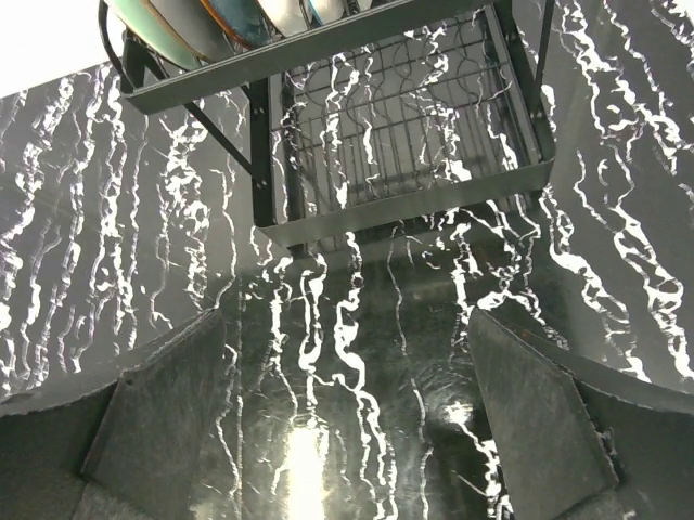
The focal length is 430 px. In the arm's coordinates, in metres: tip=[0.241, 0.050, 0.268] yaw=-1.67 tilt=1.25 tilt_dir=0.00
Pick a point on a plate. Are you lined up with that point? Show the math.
Plate: at (145, 29)
Where the gripper would land if lowered vertically: (435, 384)
Offset right in the picture ≈ -0.103 m
Offset up in the picture ≈ 0.158 m
Picture right, in the arm's axes = (cos(yaw), sin(yaw)) = (cos(-1.67), sin(-1.67)) = (-0.099, -0.995)
Picture up, in the arm's axes = (-sin(yaw), cos(yaw)) = (0.995, -0.099)
Move = offset right × picture right + offset up × picture up = -0.103 × (-0.099, -0.995) + 0.158 × (0.995, -0.099) = (0.167, 0.087) m
New position = tip + move = (0.241, 0.050) + (0.167, 0.087) = (0.408, 0.137) m
Distance to move = √(0.167² + 0.087²) = 0.188 m
Lined up (within 0.02 m)? 0.188 ≥ 0.02, so no
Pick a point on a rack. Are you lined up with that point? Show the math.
Rack: at (410, 124)
Where the gripper would land if lowered vertically: (435, 384)
Offset right in the picture ≈ -0.005 m
Offset up in the picture ≈ 0.286 m
Picture right, in the arm's axes = (cos(yaw), sin(yaw)) = (cos(-1.67), sin(-1.67)) = (-0.099, -0.995)
Picture up, in the arm's axes = (-sin(yaw), cos(yaw)) = (0.995, -0.099)
Move = offset right × picture right + offset up × picture up = -0.005 × (-0.099, -0.995) + 0.286 × (0.995, -0.099) = (0.285, -0.023) m
New position = tip + move = (0.241, 0.050) + (0.285, -0.023) = (0.526, 0.027) m
Distance to move = √(0.285² + (-0.023)²) = 0.286 m
Lined up (within 0.02 m)? 0.286 ≥ 0.02, so no
